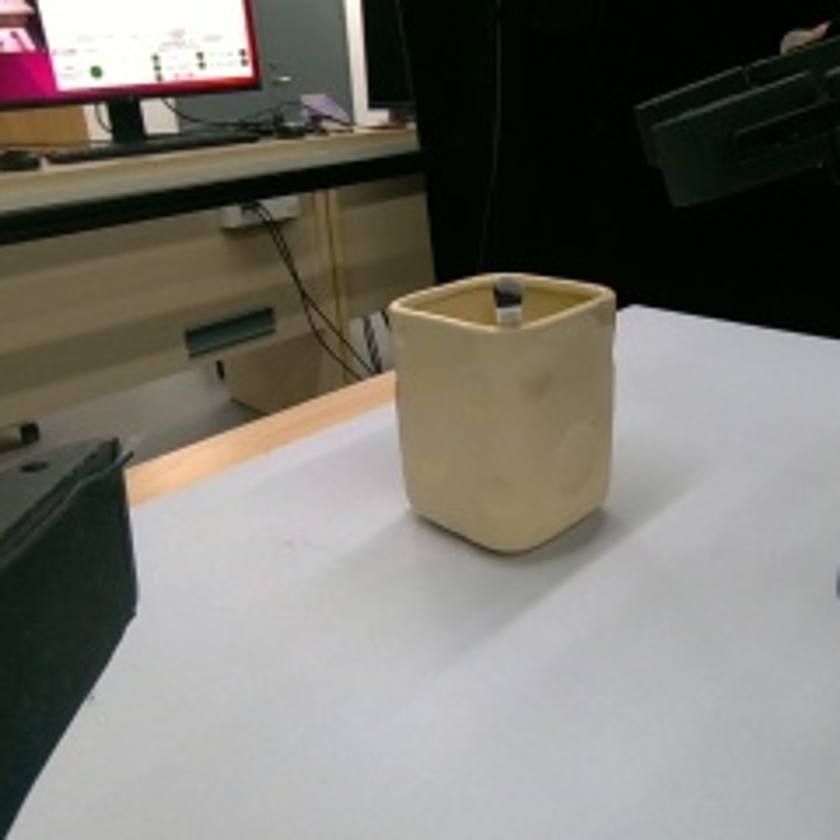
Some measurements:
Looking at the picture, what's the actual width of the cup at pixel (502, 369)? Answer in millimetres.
Around 96 millimetres across.
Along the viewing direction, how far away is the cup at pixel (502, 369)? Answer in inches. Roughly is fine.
I'd say 12 inches.
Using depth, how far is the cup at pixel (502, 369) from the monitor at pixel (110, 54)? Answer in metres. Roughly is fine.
The distance is about 1.61 metres.
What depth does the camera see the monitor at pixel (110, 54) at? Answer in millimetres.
Somewhere near 1576 millimetres.
